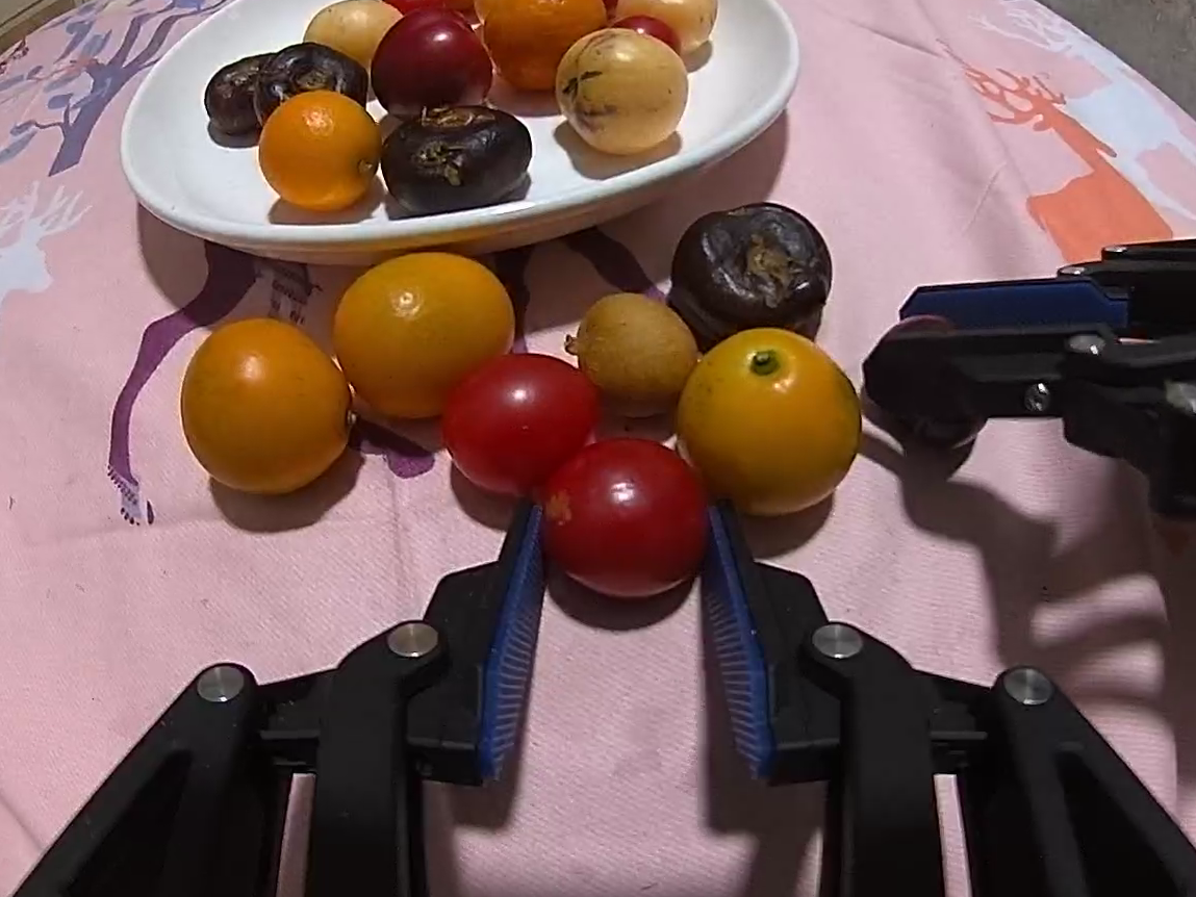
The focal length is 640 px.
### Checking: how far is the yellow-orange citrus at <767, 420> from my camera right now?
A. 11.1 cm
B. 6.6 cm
A

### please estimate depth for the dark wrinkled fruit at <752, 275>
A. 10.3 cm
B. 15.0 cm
B

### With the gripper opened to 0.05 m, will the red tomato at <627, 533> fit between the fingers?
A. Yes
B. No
A

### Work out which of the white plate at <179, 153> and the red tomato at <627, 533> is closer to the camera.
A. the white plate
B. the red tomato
B

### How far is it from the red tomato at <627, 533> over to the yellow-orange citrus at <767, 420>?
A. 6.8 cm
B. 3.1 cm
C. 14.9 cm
B

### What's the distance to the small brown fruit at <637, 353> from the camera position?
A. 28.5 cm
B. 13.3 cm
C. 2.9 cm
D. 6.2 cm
B

